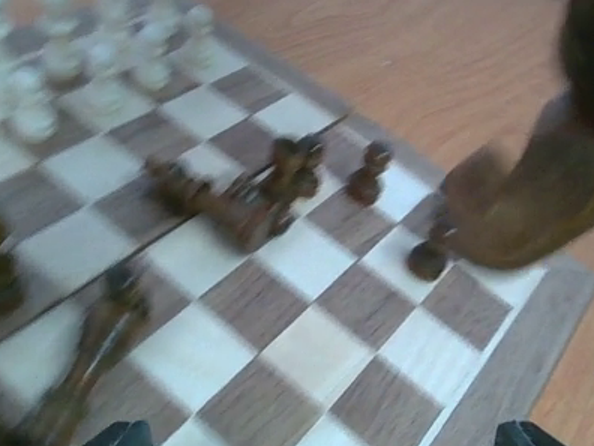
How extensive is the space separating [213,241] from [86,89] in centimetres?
9.3

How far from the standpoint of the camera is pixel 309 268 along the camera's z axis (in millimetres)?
228

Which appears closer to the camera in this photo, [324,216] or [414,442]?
[414,442]

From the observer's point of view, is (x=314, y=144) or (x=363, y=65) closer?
(x=314, y=144)

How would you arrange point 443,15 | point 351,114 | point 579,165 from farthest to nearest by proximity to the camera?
point 443,15
point 351,114
point 579,165

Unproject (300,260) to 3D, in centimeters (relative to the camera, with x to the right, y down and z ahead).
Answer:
(0.2, 1.5, 23.0)

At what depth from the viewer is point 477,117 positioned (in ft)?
1.236

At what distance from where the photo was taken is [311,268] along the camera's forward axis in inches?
8.99

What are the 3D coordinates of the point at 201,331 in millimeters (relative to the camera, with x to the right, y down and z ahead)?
(-32, 37, 199)

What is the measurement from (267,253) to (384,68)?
0.694 ft

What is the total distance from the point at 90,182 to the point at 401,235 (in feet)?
0.423

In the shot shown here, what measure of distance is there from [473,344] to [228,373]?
0.311 ft

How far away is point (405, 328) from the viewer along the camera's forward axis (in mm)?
219

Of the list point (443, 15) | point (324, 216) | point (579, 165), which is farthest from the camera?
point (443, 15)

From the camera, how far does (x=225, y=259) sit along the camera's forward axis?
8.74 inches

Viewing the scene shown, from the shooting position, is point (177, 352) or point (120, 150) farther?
point (120, 150)

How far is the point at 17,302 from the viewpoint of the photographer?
189 mm

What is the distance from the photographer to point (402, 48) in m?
0.416

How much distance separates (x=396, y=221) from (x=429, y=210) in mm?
20

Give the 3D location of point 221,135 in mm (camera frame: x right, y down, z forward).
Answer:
(-34, -39, 269)

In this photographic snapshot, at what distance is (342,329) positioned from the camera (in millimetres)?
212

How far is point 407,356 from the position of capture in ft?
0.690

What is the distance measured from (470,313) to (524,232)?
0.166m
